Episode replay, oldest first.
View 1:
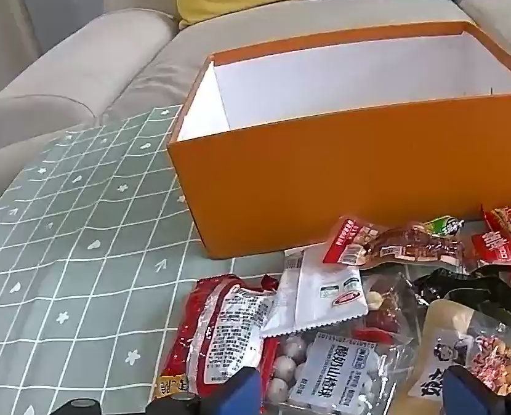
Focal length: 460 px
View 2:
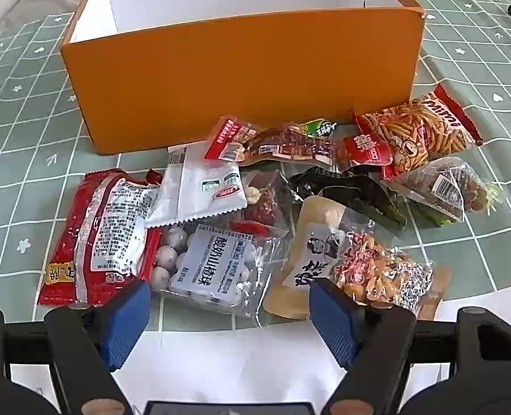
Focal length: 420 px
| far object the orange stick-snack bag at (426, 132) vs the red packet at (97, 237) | The orange stick-snack bag |
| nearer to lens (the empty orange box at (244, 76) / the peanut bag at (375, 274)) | The peanut bag |
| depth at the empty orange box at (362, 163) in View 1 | 0.336 metres |
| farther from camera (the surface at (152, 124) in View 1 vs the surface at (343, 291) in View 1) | The surface at (152, 124) in View 1 |
